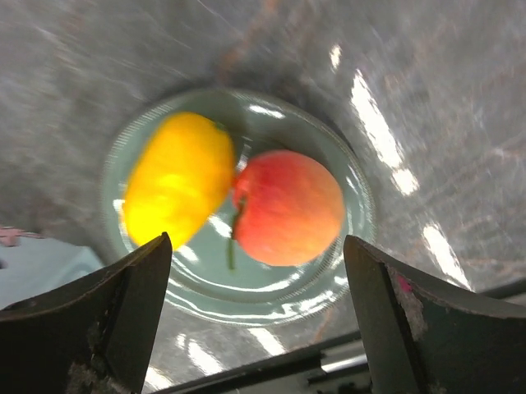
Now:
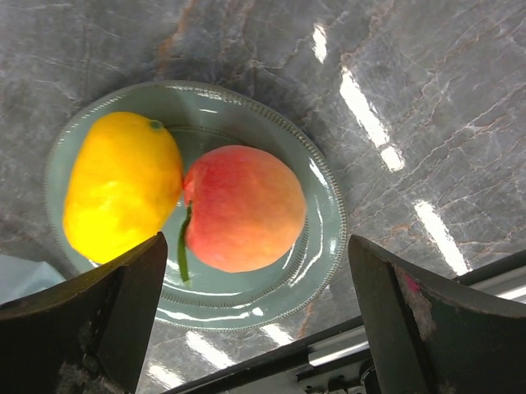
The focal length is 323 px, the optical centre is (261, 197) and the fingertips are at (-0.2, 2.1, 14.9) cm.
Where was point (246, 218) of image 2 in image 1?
[296, 216]
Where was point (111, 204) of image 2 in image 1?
[169, 194]
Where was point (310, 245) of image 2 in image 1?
[339, 250]
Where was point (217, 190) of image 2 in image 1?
[272, 189]
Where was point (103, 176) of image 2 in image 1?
[168, 168]
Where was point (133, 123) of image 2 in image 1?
[200, 123]
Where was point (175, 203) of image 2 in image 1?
[224, 199]
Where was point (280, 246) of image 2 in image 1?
[321, 244]
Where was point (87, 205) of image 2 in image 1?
[149, 193]
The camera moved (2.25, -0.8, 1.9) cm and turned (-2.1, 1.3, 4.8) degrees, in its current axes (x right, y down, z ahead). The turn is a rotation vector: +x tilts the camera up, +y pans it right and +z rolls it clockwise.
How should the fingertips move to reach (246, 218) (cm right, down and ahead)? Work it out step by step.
Same point in image 1: (296, 216)
Lens distortion: small
With the camera's turn undone = (296, 216) rotated by (2.1, -1.3, -4.8) degrees = (290, 201)
Shift in x = 290 - 246 = 44 px
Pixels from centre = 290 - 261 = 29 px
Depth = (focal length × move right - pixels from centre × move ahead) / shift = (323 × 2.25 - 29 × 1.9) / 44 = (726.75 - 55.1) / 44 = 671.65 / 44 = 15.3 cm
Right of the camera = (x - centre x) × depth / focal length = (246 - 261) × 15.3 / 323 = -0.7 cm
Down from the camera = (y - centre y) × depth / focal length = (218 - 197) × 15.3 / 323 = 1.0 cm
Offset = (right, down, depth) - fingertips = (-0.7, 1.0, 15.3) - (-0.2, 2.1, 14.9) = (-0.5, -1.1, 0.4) cm
If I closed now, would that point be between the fingertips? maybe
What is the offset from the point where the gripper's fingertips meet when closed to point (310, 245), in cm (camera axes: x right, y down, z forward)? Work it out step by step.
Same point in image 1: (339, 250)
Lens distortion: small
With the camera's turn undone = (339, 250) rotated by (2.1, -1.3, -4.8) degrees = (335, 231)
Shift in x = 335 - 310 = 25 px
Pixels from centre = 335 - 261 = 74 px
Depth = (focal length × move right - pixels from centre × move ahead) / shift = (323 × 2.25 - 74 × 1.9) / 25 = (726.75 - 140.6) / 25 = 586.15 / 25 = 23.4 cm
Right of the camera = (x - centre x) × depth / focal length = (310 - 261) × 23.4 / 323 = 3.5 cm
Down from the camera = (y - centre y) × depth / focal length = (245 - 197) × 23.4 / 323 = 3.5 cm
Offset = (right, down, depth) - fingertips = (3.5, 3.5, 23.4) - (-0.2, 2.1, 14.9) = (3.7, 1.4, 8.5) cm
If I closed now, would that point be between the fingertips? no
